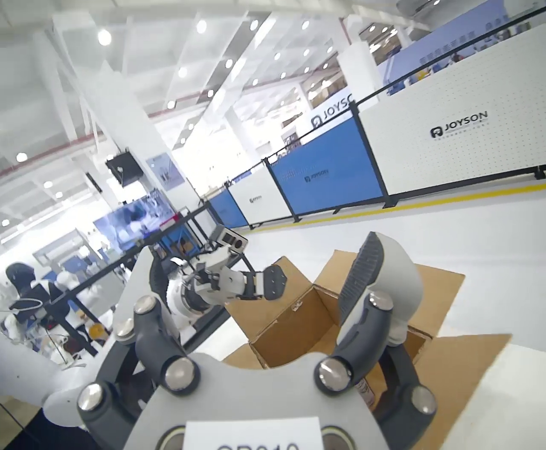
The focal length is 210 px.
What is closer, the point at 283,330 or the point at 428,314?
the point at 428,314

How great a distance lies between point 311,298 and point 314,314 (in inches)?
1.89

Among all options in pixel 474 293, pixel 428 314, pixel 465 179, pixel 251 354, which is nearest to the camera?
pixel 428 314

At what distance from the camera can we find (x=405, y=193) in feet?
5.97

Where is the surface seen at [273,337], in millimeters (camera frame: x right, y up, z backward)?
(17, -290, -504)

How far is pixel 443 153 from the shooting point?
1.51 meters

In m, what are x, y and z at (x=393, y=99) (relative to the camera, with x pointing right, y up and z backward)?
(0.968, 0.927, -1.503)

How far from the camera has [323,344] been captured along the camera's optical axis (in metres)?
0.56

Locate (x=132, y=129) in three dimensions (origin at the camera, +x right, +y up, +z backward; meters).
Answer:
(-2.052, 1.398, -3.088)

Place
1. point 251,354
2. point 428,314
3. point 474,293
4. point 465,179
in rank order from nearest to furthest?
point 428,314 < point 251,354 < point 474,293 < point 465,179

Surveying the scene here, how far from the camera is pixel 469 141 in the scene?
1377 millimetres

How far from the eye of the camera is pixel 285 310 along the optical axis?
0.52m

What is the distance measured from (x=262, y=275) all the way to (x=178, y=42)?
561.1cm

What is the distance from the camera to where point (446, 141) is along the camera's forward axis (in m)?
1.46

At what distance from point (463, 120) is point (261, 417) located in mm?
2053

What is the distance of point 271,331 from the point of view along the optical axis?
0.50 meters

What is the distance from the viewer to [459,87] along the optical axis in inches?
49.94

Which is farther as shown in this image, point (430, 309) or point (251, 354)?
point (251, 354)

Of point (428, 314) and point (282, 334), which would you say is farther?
point (282, 334)

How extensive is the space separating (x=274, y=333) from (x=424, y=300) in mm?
333

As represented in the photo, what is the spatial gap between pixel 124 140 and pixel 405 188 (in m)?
3.70

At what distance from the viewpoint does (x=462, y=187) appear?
162.8 cm

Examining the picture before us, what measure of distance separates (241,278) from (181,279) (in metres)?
0.10
